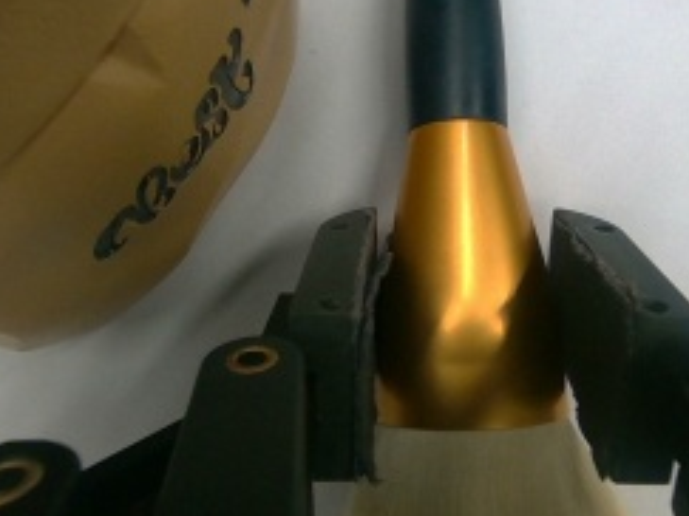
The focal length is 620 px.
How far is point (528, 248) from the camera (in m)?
0.087
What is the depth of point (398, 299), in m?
0.085
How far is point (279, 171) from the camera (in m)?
0.115
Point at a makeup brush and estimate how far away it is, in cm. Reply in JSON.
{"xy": [489, 491], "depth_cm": 7.4}
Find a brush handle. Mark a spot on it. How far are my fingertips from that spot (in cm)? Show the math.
Where the fingertips would meet: at (463, 262), depth: about 11.4 cm
Brush handle: at (455, 26), depth: about 9.0 cm
Ahead = object depth - fingertip depth = 9.0 - 11.4 = -2.4 cm
Right of the fingertips: about -0.3 cm
Down from the fingertips: about -3.6 cm
Distance = sqrt(ahead^2 + right^2 + down^2) = sqrt((-2.4)^2 + (-0.3)^2 + (-3.6)^2) = 4.3 cm
